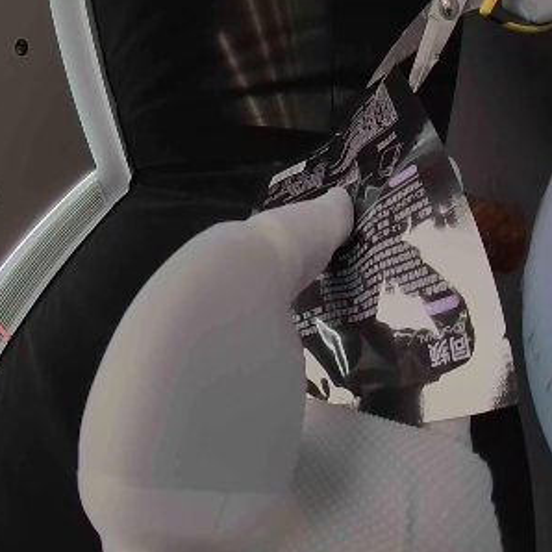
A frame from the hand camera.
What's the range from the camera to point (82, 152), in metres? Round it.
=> 1.06 m.
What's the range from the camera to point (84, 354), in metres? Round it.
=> 0.78 m.
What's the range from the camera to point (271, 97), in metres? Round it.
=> 1.05 m.
